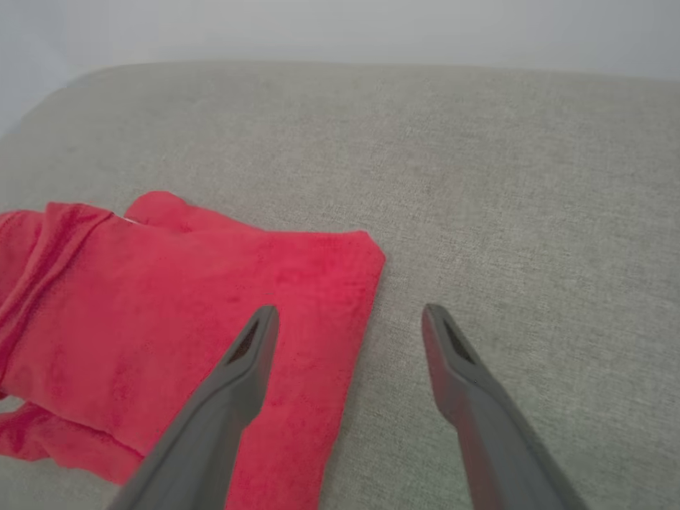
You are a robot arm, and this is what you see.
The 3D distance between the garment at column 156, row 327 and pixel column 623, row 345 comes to 220 millimeters.
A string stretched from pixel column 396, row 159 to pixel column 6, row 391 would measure 269 millimeters.
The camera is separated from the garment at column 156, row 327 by 171 millimeters.
